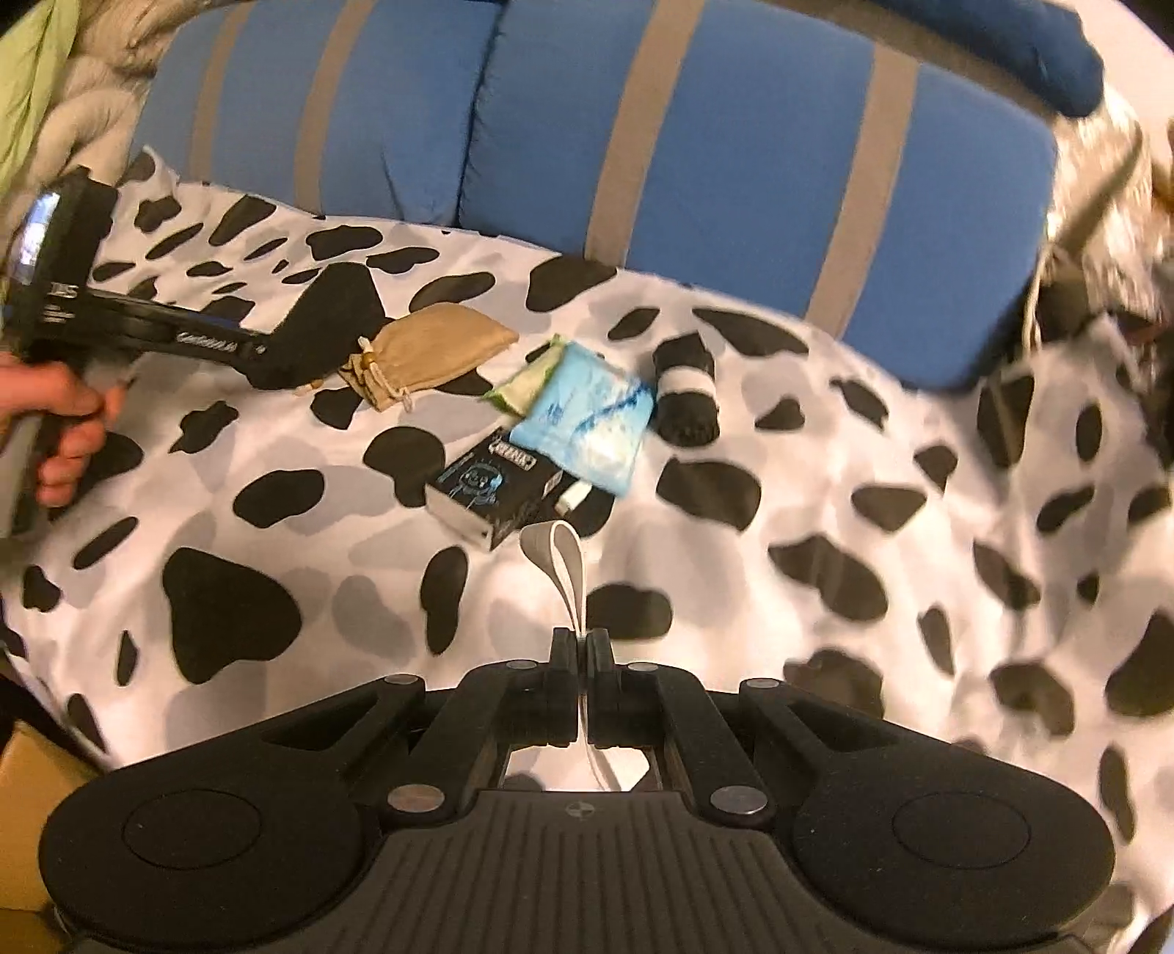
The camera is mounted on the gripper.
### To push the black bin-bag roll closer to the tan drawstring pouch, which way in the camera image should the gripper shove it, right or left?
left

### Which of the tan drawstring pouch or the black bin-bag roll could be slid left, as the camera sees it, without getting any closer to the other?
the tan drawstring pouch

